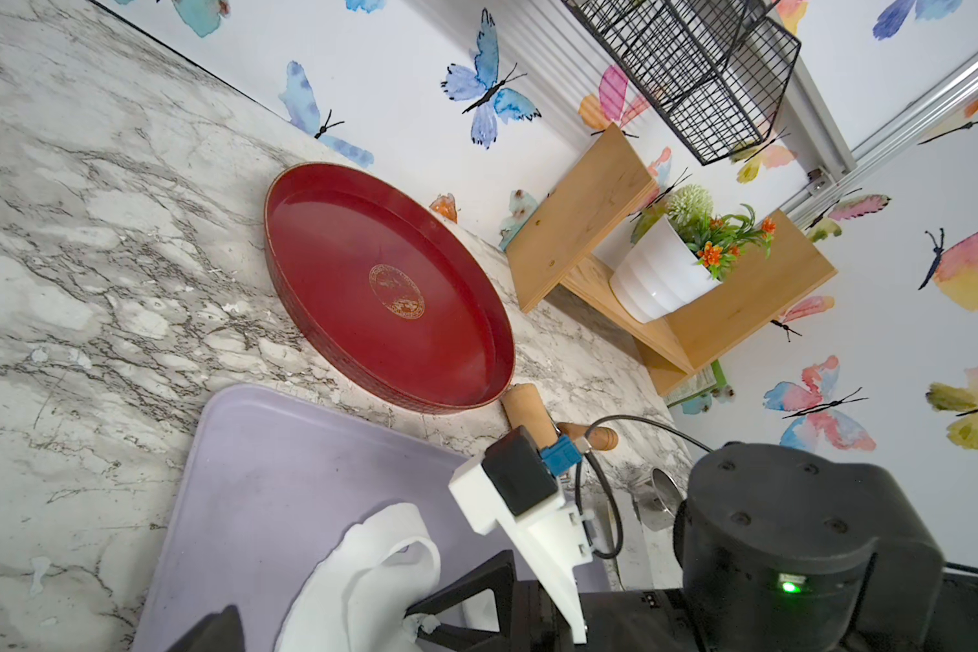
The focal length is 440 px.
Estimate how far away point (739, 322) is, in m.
0.723
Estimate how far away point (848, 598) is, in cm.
13.0
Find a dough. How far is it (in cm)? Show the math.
Pixel: (328, 639)
Opposite edges: (281, 628), (416, 643)
Span in the image = sqrt((416 - 281)^2 + (643 - 628)^2) = 136 px
True span: about 8.4 cm
Distance from the camera = focal length * true span / span in the image = 440 * 8.4 / 136 = 27.2 cm
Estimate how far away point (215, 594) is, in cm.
22.9
